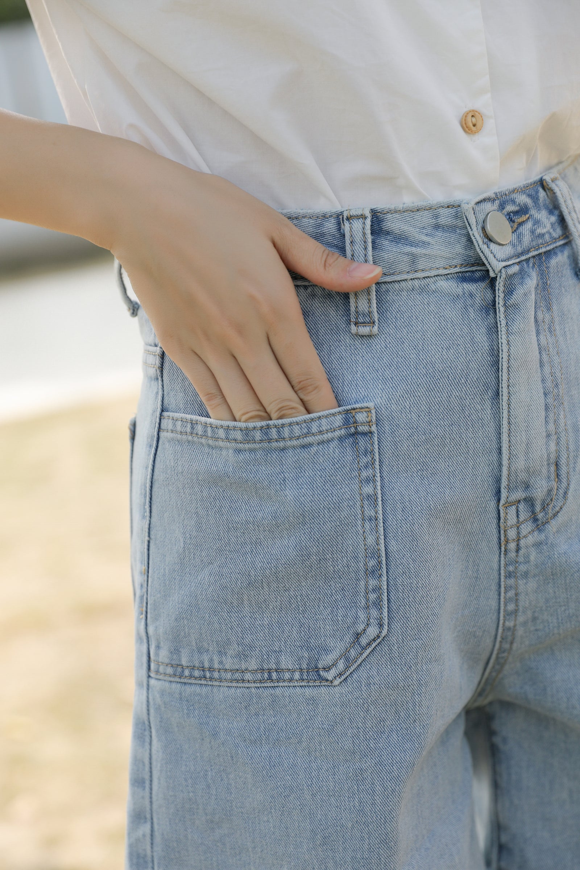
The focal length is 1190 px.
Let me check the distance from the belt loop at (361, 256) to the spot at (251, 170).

around 0.072 m

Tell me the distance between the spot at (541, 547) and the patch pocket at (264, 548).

around 0.138 m

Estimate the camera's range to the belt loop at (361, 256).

around 0.568 m

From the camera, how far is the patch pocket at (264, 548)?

around 0.573 m

